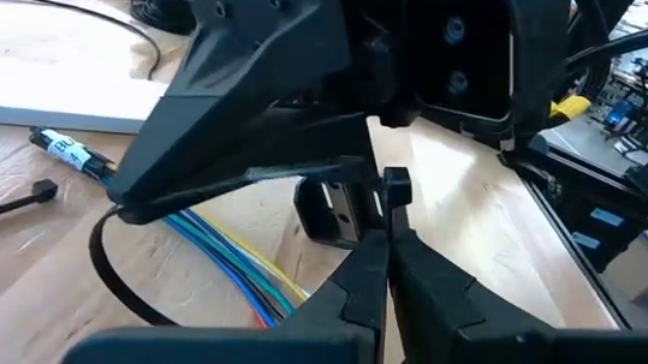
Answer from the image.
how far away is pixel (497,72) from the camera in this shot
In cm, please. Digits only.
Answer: 11.9
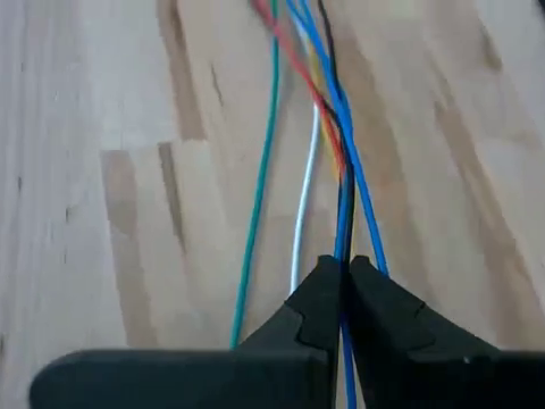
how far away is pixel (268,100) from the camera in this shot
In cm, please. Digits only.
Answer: 17.6
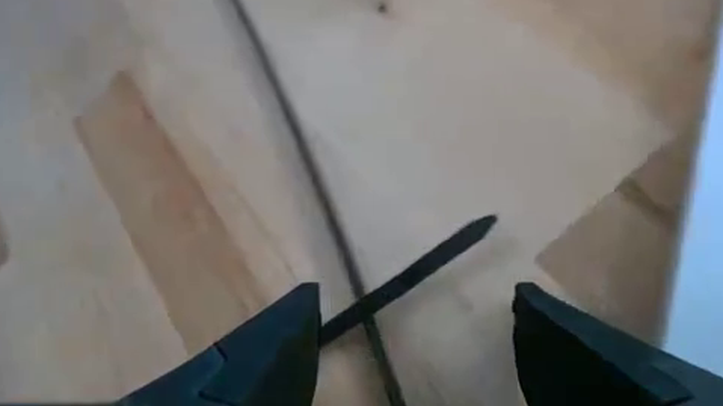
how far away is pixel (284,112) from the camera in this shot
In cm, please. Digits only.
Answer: 15.7
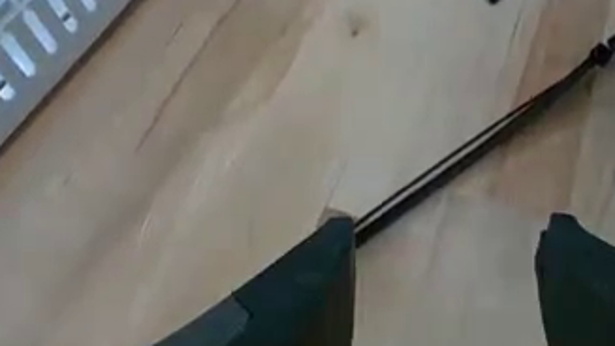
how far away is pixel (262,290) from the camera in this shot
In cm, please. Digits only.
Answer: 7.8
